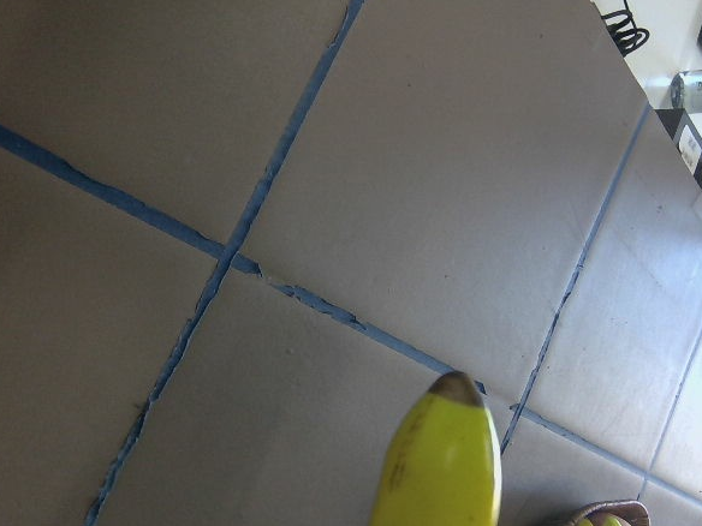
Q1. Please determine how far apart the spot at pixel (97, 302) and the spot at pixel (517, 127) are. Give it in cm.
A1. ~39.7cm

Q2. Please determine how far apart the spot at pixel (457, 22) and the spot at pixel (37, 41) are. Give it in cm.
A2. ~31.6cm

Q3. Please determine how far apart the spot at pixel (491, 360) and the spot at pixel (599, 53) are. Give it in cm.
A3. ~34.4cm

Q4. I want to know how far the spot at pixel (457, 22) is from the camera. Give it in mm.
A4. ~462mm

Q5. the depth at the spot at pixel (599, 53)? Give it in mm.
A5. ~592mm

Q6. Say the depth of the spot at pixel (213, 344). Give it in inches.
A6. ~14.8in

